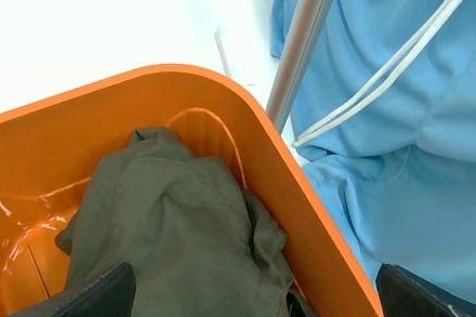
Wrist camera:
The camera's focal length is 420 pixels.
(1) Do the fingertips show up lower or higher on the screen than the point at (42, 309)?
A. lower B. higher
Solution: B. higher
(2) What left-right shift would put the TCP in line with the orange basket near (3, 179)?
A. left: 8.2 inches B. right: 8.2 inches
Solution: A. left: 8.2 inches
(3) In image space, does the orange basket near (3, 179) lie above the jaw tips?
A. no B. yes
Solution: B. yes
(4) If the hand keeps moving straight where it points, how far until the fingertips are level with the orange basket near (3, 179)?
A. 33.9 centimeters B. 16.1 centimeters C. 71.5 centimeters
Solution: B. 16.1 centimeters
